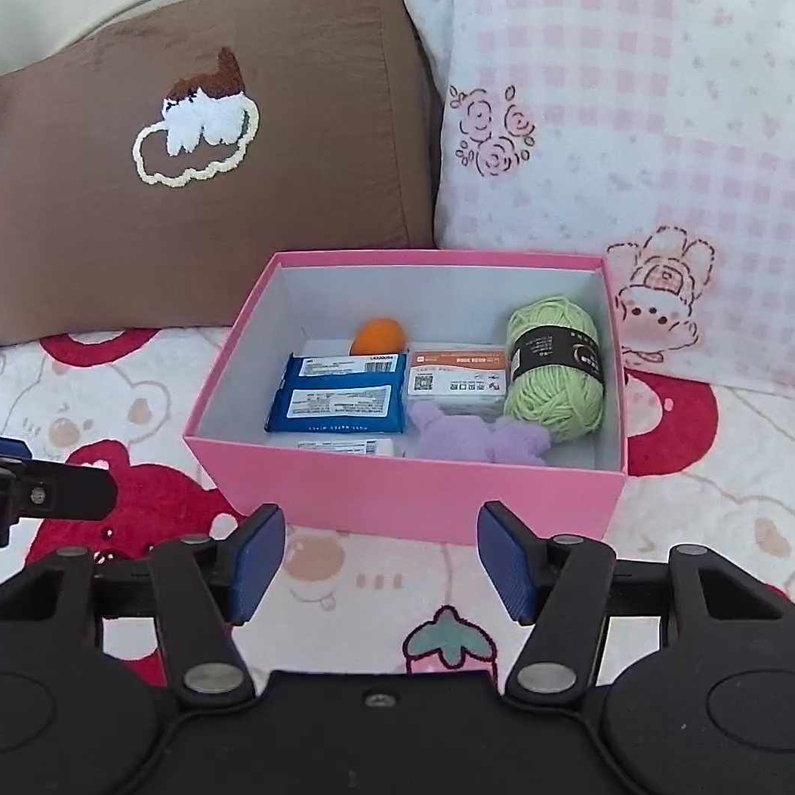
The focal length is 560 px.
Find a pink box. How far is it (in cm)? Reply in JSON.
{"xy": [408, 494], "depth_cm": 35.4}
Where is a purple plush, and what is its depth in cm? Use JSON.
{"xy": [476, 441], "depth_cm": 40.2}
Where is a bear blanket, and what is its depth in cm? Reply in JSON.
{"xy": [121, 395], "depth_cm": 54.9}
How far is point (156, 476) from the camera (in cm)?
47.4
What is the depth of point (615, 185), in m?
0.379
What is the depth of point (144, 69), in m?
0.463
